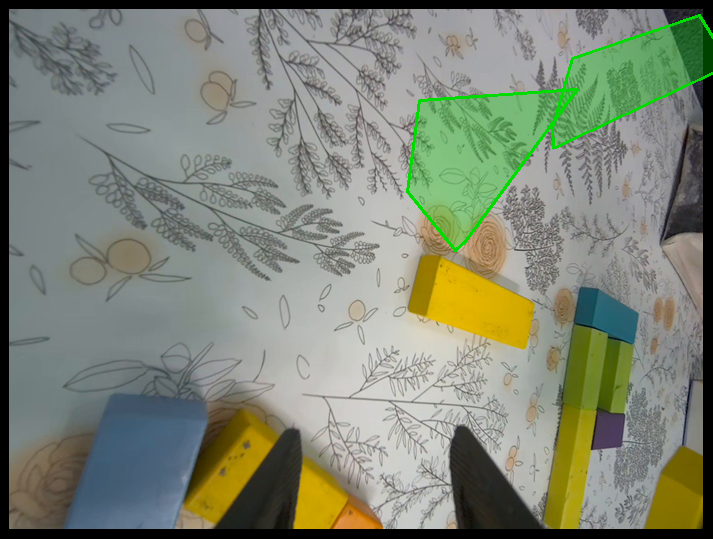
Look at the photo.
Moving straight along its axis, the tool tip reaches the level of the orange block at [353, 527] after 1.3 cm.
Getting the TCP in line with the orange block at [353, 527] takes 0.8 cm left and 7.1 cm down.
